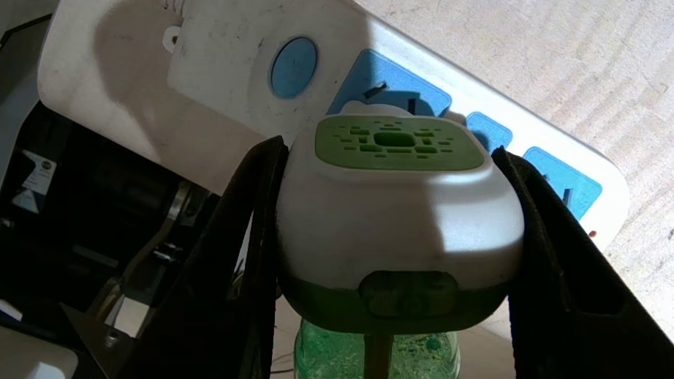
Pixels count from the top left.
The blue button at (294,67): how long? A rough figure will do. About 2 centimeters.
